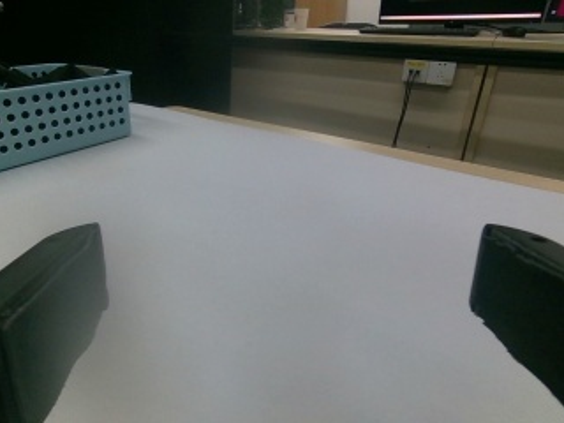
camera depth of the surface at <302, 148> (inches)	19
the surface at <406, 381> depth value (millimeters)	185
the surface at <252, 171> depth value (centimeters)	41
